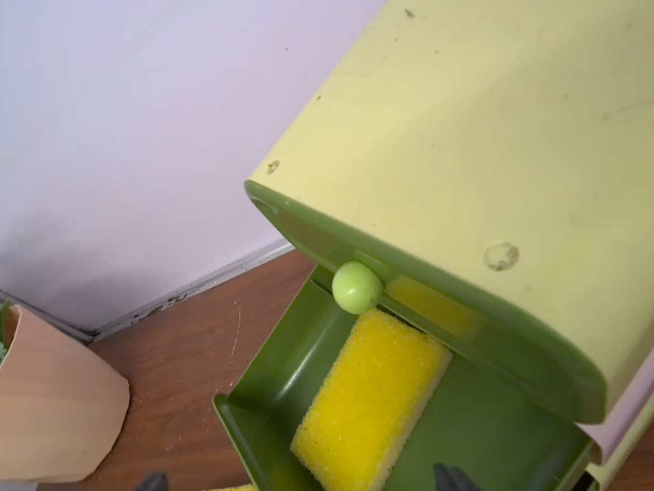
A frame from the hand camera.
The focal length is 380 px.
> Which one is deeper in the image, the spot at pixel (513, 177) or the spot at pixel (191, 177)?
spot at pixel (191, 177)
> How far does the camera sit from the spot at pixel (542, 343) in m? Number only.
0.107
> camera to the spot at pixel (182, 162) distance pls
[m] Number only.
0.444
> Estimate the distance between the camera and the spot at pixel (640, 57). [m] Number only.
0.135
